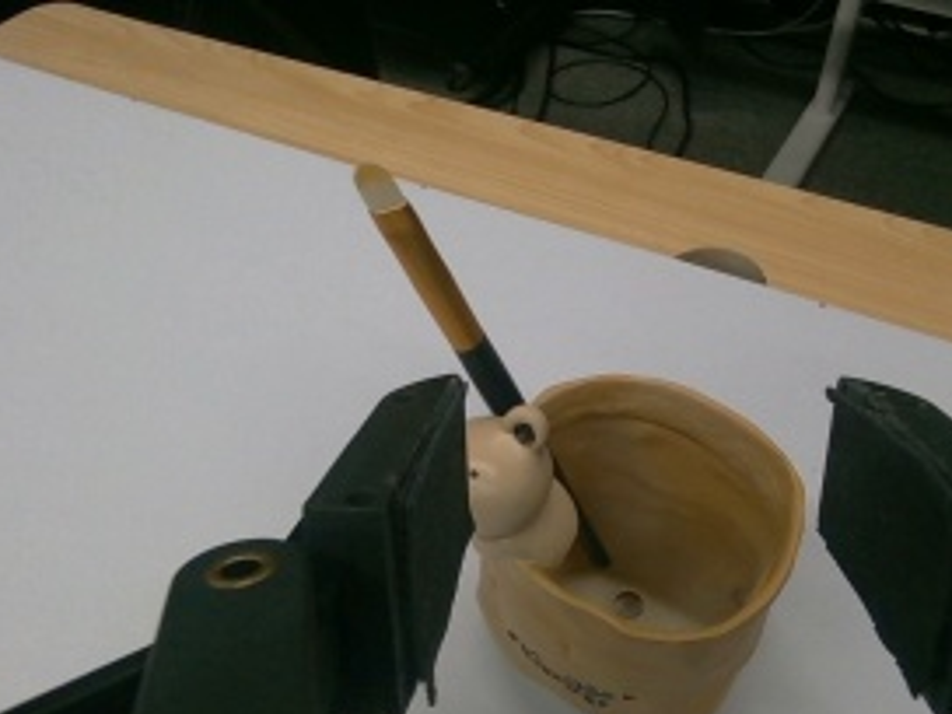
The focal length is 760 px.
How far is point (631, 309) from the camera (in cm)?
32.8
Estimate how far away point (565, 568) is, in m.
0.238
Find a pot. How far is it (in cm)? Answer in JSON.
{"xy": [659, 579], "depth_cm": 24.0}
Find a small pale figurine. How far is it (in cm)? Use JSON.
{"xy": [519, 481], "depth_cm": 15.9}
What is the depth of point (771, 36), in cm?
186.7
